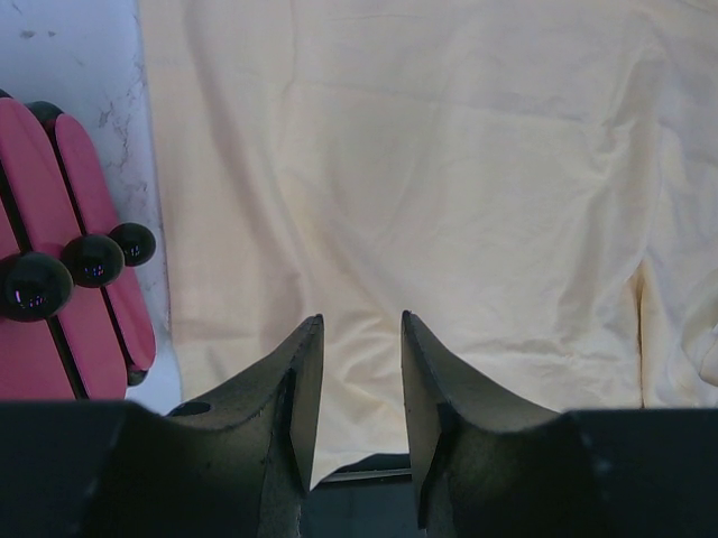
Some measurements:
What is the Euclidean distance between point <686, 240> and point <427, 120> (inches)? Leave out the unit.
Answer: 11.2
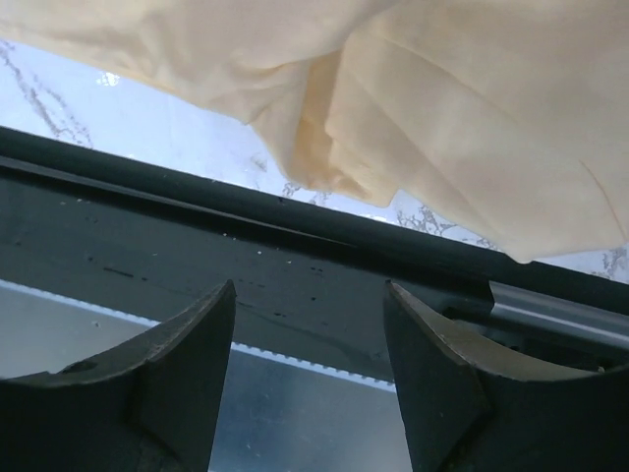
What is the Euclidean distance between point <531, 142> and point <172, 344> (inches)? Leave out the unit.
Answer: 6.7
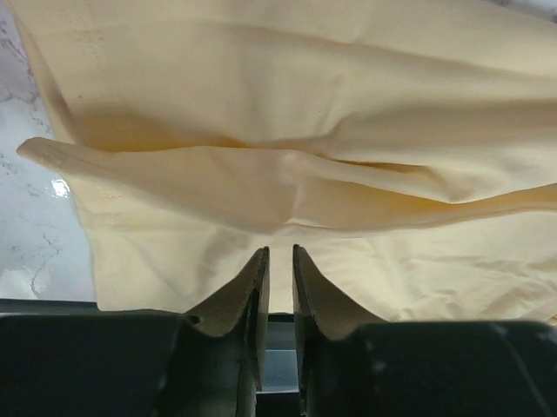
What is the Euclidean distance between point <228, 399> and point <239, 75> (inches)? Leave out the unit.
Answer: 4.4
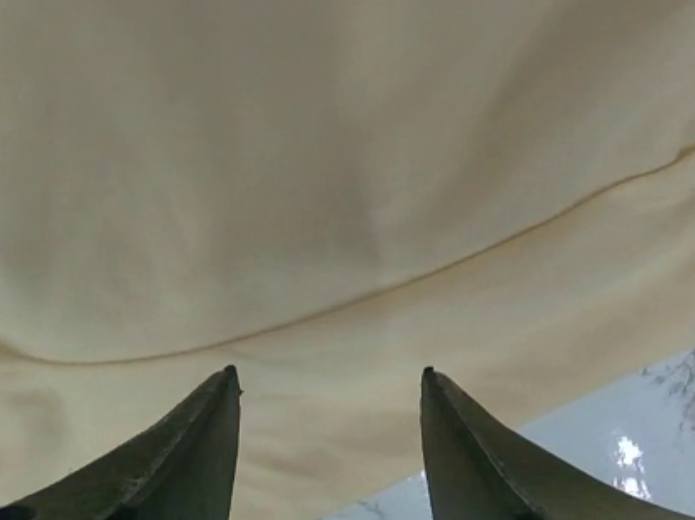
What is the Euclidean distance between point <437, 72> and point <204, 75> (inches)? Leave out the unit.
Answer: 2.3
